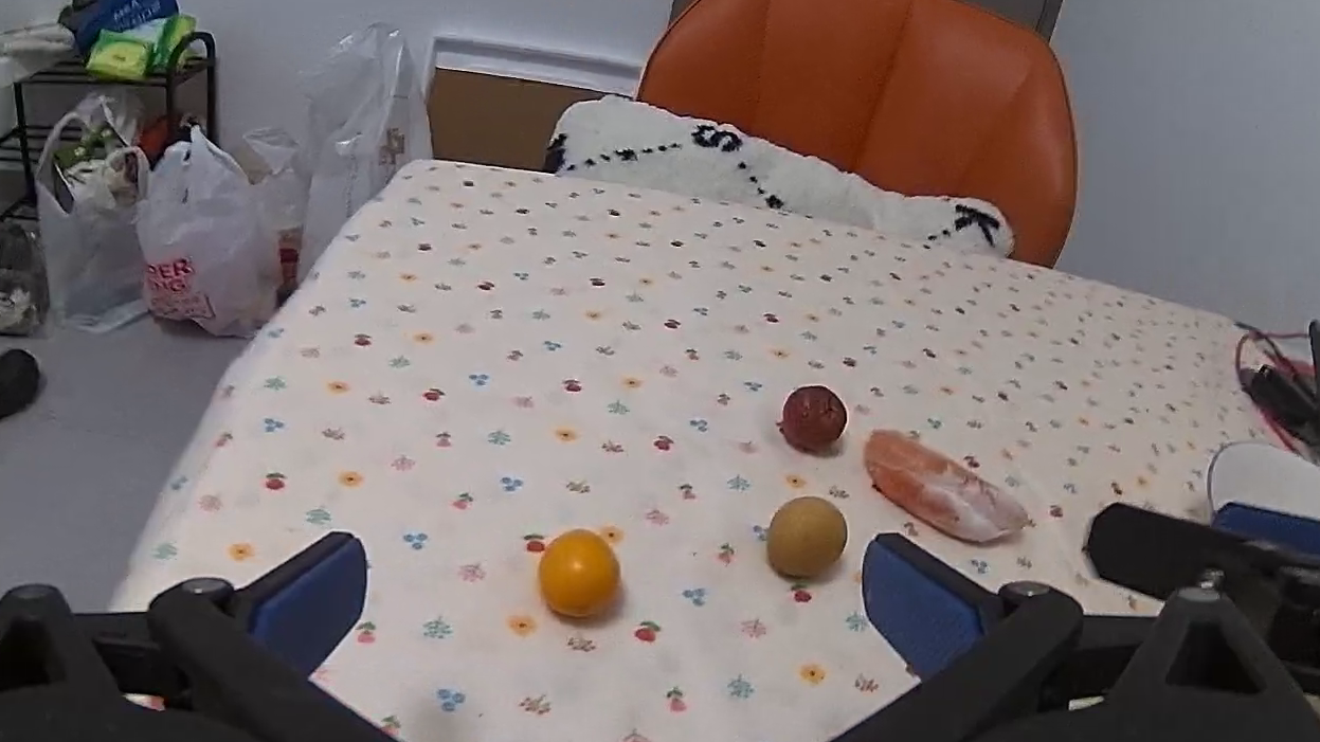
(1) From the camera's view, can you rule out the peeled segment being to the left of the small round orange fruit at 575,565?
Solution: yes
(2) After a quarter turn counterclockwise, is the peeled segment above or below the small round orange fruit at 575,565?
Solution: above
